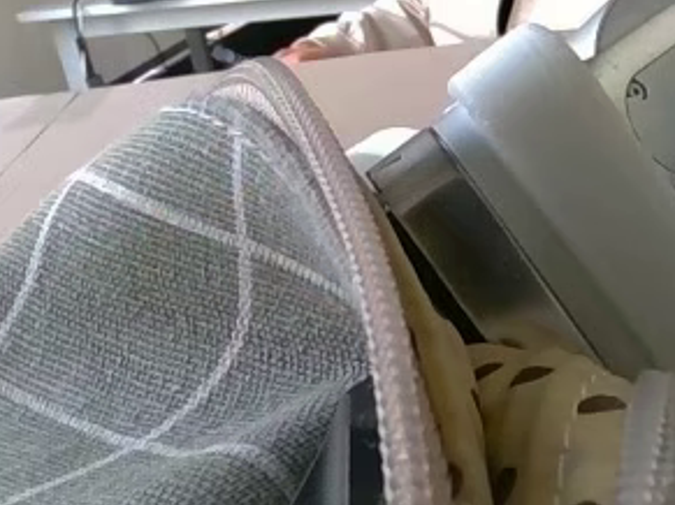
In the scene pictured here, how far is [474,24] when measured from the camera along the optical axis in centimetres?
100.9

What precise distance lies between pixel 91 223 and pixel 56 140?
1.677 ft

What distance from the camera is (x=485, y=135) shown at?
0.117 m

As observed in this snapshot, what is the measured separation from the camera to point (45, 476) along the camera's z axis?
10.1cm

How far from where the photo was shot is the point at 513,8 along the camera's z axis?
38.46 inches

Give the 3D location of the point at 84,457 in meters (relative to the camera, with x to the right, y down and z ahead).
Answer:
(-0.029, 0.024, 0.105)

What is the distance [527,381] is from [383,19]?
103.0 cm

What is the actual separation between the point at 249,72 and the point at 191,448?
0.058 m

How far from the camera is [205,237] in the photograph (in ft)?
0.394

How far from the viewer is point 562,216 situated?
0.380 feet

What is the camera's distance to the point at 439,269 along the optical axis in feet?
0.403

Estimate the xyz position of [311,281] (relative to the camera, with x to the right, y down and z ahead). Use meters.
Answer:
(-0.003, 0.004, 0.111)

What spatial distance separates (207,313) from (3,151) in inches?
20.95

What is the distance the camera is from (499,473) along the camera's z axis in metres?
0.069

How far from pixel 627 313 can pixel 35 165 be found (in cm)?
50.1

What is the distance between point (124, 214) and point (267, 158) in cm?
2.1

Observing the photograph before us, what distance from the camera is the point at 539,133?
0.117 meters

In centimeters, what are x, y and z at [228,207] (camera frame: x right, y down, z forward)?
(-1.4, -0.6, 12.1)
